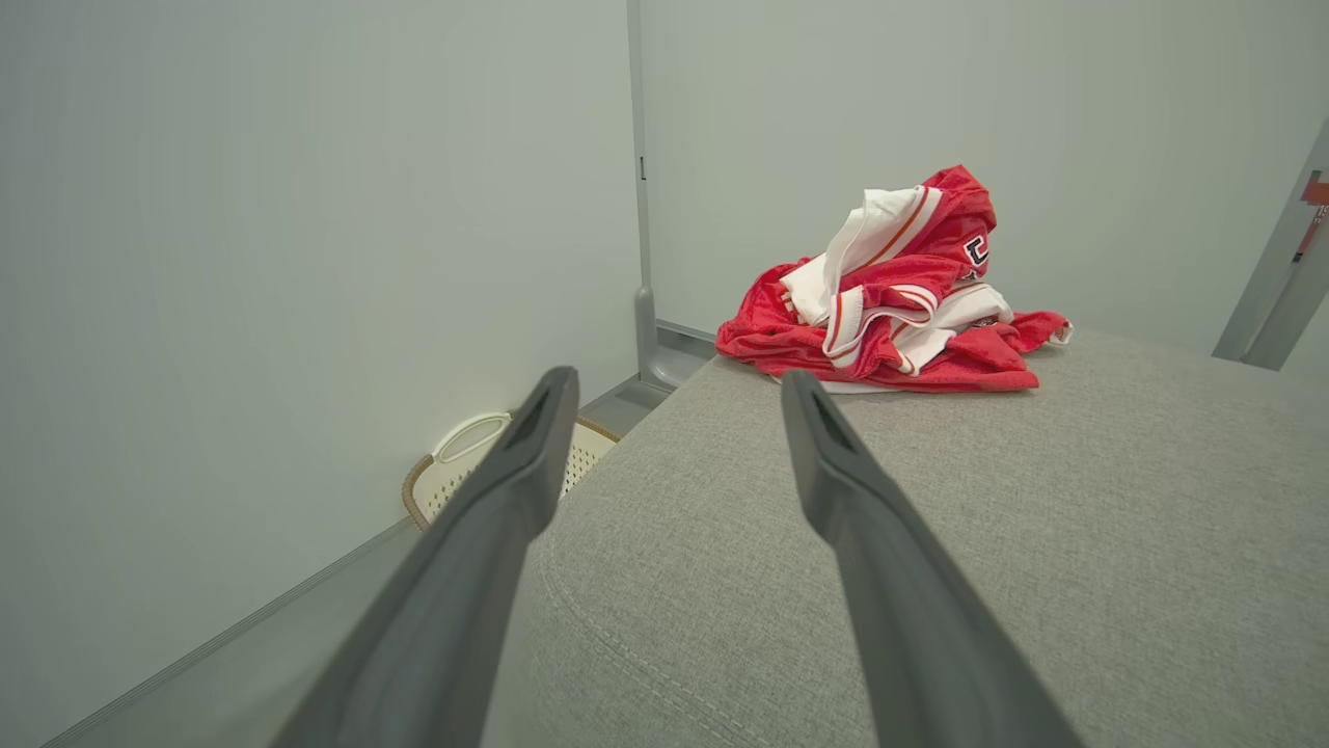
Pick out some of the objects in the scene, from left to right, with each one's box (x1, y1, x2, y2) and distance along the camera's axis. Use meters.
1. beige plastic laundry basket: [402, 412, 620, 530]; 0.637 m
2. red and white jersey: [716, 166, 1072, 392]; 0.367 m

